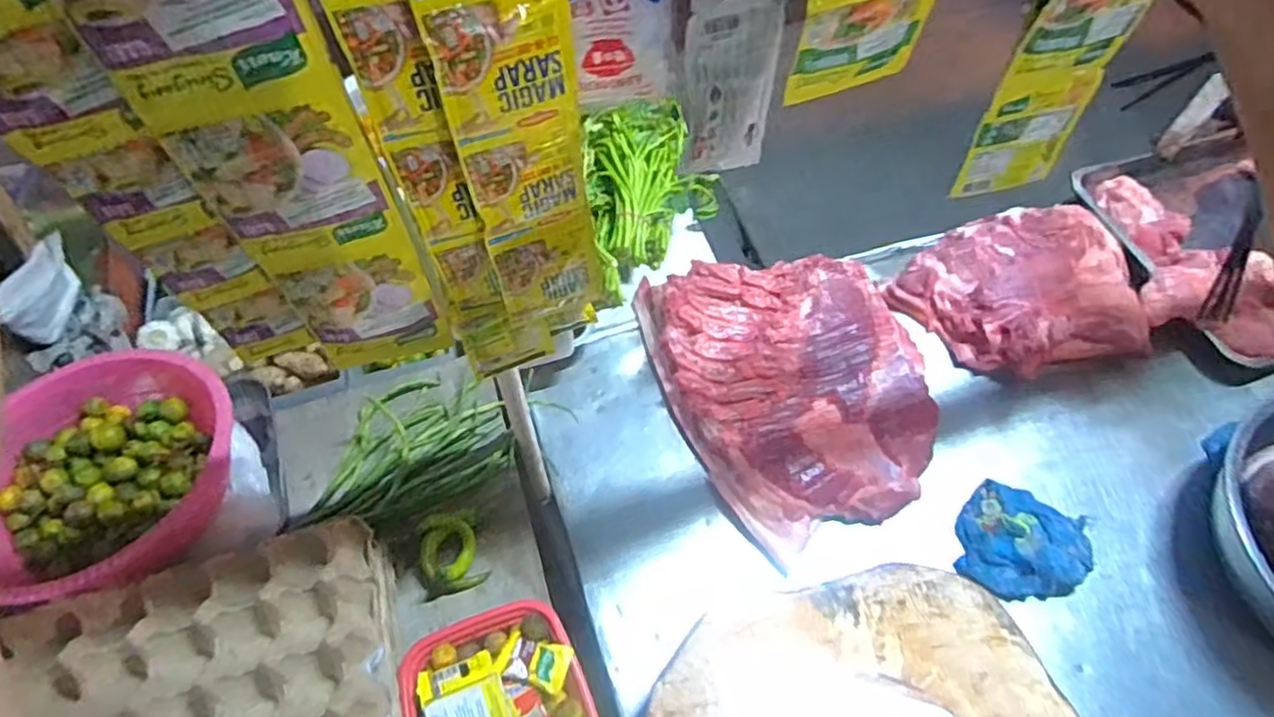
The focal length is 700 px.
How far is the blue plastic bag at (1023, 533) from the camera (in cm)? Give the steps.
Edges: (954, 563), (1093, 563)
Real span ≈ 16.8 cm
Apparent span = 1093 - 954 = 139 px
Distance = focal length × real span / apparent span = 700 × 16.8 / 139 = 84.6 cm
